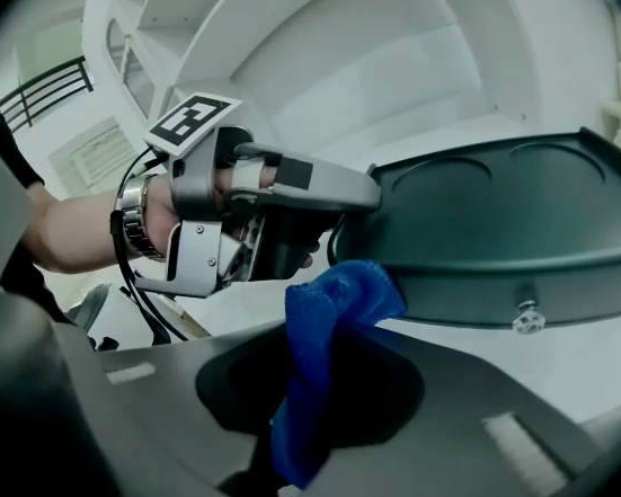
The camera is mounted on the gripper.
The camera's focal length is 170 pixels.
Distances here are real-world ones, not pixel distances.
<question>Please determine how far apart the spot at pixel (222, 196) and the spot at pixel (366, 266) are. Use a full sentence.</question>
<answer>The actual distance between the spot at pixel (222, 196) and the spot at pixel (366, 266) is close to 10.8 cm.</answer>
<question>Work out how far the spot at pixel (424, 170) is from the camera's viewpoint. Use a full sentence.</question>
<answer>The camera's distance to the spot at pixel (424, 170) comes out to 13.4 cm.</answer>
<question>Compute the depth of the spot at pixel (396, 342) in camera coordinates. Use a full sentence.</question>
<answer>The spot at pixel (396, 342) appears at a camera distance of 7.1 cm.</answer>
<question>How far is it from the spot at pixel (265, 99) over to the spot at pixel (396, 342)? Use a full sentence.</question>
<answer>A string stretched from the spot at pixel (265, 99) to the spot at pixel (396, 342) would measure 75.1 cm.</answer>
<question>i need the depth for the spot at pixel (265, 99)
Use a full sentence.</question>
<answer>Judging by eye, the spot at pixel (265, 99) is 48.9 cm from the camera.</answer>
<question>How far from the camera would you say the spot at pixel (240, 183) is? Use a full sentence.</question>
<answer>The camera is separated from the spot at pixel (240, 183) by 10.6 cm.</answer>
